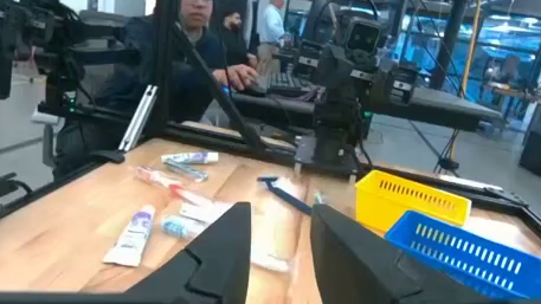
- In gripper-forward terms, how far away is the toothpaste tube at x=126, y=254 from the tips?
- 24.0 cm
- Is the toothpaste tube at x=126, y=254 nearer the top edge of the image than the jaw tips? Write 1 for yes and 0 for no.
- 0
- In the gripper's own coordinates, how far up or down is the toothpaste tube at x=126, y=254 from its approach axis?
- down by 18.5 cm
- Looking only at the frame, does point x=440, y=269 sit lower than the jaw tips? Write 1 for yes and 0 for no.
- 1
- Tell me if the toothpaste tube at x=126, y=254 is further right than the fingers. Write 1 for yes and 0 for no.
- 0
